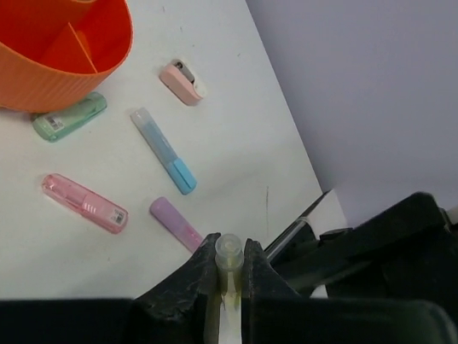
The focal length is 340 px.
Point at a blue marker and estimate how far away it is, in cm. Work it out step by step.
Position in the image: (180, 174)
Opposite edges: (136, 110), (191, 190)
Apparent span = √((191 - 136)² + (190 - 110)²) = 97 px
Real span ≈ 11.5 cm
Distance from the camera = focal length × real span / apparent span = 340 × 11.5 / 97 = 40.3 cm
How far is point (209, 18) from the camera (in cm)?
58.8
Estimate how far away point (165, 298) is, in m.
0.080
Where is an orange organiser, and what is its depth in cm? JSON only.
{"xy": [45, 51], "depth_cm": 27.4}
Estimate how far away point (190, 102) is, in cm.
47.8
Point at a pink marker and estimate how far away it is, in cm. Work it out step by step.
Position in the image: (107, 215)
Opposite edges: (44, 179), (125, 225)
Apparent span = √((125 - 44)² + (225 - 179)²) = 93 px
Real span ≈ 8.4 cm
Distance from the camera = focal length × real span / apparent span = 340 × 8.4 / 93 = 30.7 cm
